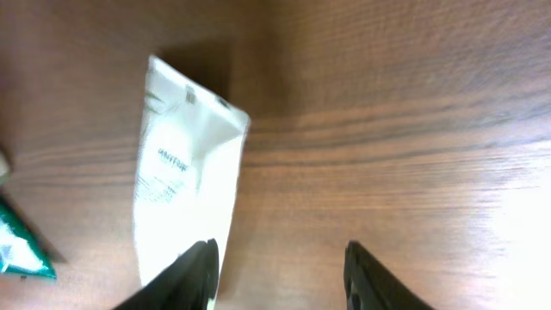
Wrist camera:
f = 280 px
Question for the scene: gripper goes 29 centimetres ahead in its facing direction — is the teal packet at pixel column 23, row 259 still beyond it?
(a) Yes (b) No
(b) No
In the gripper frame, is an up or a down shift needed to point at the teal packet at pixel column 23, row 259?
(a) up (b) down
(b) down
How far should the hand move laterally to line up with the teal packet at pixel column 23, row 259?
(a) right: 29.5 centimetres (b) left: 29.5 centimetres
(b) left: 29.5 centimetres
